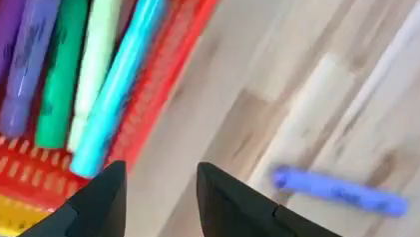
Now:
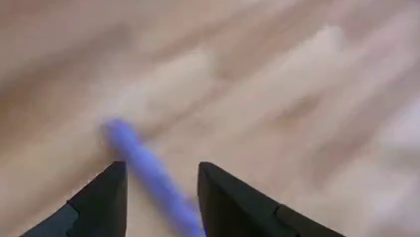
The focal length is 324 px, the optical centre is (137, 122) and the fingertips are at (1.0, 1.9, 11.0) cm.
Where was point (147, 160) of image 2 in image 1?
[316, 180]
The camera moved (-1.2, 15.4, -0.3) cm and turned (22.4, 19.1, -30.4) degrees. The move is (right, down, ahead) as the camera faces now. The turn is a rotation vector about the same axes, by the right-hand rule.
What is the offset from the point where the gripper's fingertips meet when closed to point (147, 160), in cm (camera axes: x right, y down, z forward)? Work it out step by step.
Same point in image 1: (316, 180)
Lens distortion: small
Corrected for the turn = (316, 180) rotated by (-22.4, -19.1, 30.4) degrees = (126, 377)
Shift in y = 377 − 160 = 217 px
Pixels from centre = 377 − 122 = 255 px
Depth = (focal length × move down − pixels from centre × move ahead) ÷ shift = (324 × 15.4 − 255 × (-0.3)) ÷ 217 = (4989.6 − (-76.5)) ÷ 217 = 5066.1 ÷ 217 = 23.3 cm
Right of the camera = (x − centre x) × depth ÷ focal length = (147 − 137) × 23.3 ÷ 324 = 0.7 cm
Down from the camera = (y − centre y) × depth ÷ focal length = (160 − 122) × 23.3 ÷ 324 = 2.7 cm
Offset = (right, down, depth) − fingertips = (0.7, 2.7, 23.3) − (1.0, 1.9, 11.0) = (-0.3, 0.8, 12.3) cm
Between the fingers? no
